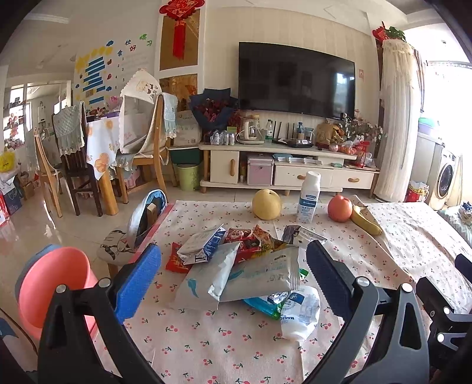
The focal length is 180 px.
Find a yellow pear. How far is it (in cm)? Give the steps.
Location: (266, 204)
Edge pixels: (267, 188), (267, 220)
Size in the image = 220 - 188 = 32 px
Real size: about 8.3 cm
Distance = focal length * real size / size in the image = 180 * 8.3 / 32 = 46.7 cm
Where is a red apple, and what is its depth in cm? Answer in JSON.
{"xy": [340, 208], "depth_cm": 44.5}
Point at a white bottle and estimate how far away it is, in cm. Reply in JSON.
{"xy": [308, 197], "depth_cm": 43.5}
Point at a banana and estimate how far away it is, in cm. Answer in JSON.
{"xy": [366, 220], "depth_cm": 40.5}
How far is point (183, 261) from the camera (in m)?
0.301
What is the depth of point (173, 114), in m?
1.338
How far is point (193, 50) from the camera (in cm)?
134.6
